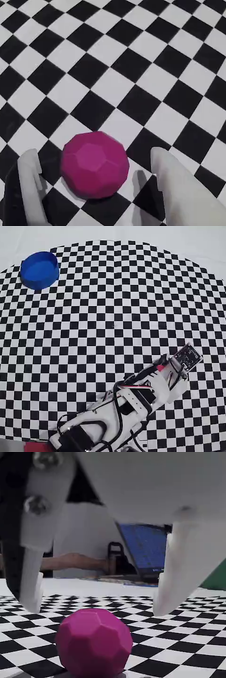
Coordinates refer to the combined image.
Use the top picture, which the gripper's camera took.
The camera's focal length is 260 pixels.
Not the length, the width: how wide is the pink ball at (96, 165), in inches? About 1.3 inches across.
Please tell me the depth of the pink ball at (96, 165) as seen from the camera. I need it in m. Its depth is about 0.109 meters.
